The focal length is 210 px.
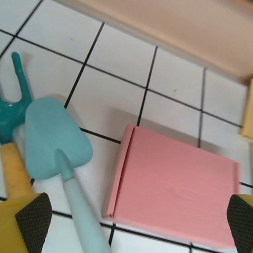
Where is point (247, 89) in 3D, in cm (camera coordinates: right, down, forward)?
(23.7, -7.3, 39.6)

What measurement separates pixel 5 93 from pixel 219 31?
1.146 ft

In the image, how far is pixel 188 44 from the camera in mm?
389

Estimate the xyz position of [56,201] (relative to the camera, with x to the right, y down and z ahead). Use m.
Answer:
(-0.075, 0.081, 0.227)

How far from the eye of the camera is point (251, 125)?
1.150ft

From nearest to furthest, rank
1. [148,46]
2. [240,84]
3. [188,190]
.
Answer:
[188,190], [148,46], [240,84]

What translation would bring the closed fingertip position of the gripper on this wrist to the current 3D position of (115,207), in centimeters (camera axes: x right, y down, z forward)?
(-1.7, 4.4, 11.0)

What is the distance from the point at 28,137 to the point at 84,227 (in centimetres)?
11.2

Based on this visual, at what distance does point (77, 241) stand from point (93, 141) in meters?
0.112

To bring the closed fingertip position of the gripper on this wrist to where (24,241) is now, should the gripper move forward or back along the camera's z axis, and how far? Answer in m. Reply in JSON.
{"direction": "back", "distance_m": 0.017}

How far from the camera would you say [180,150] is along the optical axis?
0.247 meters

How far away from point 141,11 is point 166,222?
0.337 m

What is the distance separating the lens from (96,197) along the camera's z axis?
0.240 meters

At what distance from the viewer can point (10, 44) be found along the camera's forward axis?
11.33 inches

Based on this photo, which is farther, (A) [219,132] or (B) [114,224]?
(A) [219,132]

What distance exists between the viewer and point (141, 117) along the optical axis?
11.84 inches

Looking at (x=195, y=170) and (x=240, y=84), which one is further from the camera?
(x=240, y=84)

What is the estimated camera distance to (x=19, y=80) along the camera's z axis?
0.859 ft

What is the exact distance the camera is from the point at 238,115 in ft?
1.179

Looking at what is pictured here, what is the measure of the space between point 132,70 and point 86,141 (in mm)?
145

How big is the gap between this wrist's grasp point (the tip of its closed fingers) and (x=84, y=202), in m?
0.140

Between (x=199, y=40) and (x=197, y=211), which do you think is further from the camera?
(x=199, y=40)

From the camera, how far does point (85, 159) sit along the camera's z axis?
0.248m

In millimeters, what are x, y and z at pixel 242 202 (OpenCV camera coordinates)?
(46, 30, 79)

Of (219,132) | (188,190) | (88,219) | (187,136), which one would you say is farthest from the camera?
(219,132)

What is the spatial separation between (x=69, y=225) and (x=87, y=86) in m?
0.178

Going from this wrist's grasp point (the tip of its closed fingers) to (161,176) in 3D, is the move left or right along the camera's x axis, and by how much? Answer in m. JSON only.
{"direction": "right", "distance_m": 0.032}
